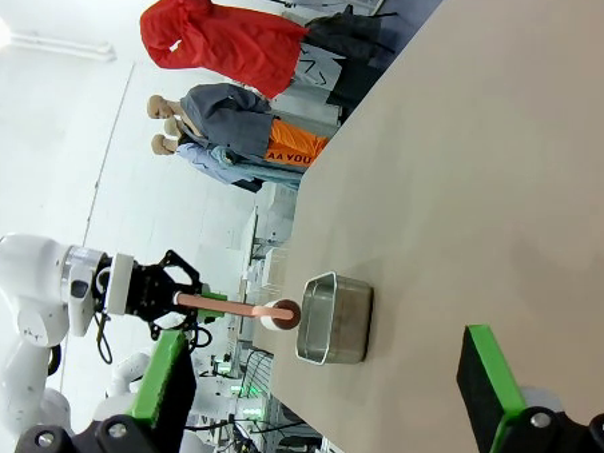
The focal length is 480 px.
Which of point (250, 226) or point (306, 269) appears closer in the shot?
point (306, 269)

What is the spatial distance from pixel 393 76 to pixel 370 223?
9.29 inches

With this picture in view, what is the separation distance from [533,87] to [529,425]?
33.7cm

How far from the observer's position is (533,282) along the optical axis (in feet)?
1.055

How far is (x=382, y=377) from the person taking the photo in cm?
55.0

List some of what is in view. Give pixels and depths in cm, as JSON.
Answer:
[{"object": "pan", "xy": [336, 317], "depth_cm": 59.8}]

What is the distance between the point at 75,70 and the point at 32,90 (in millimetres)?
499

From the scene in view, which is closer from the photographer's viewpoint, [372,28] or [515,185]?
[515,185]

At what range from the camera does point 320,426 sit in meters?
0.743

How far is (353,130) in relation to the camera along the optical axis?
2.952 ft

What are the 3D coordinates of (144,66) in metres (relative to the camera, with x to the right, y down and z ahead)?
(-1.674, -1.671, 4.731)

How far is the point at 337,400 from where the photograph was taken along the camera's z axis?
68.8 centimetres

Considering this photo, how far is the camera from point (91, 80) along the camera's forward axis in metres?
4.516

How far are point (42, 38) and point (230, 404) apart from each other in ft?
13.569

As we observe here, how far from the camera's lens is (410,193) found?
1.898ft

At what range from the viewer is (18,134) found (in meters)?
4.190

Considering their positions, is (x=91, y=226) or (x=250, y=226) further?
(x=250, y=226)

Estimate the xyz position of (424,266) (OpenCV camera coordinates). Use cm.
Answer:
(13.0, 4.3, 50.4)
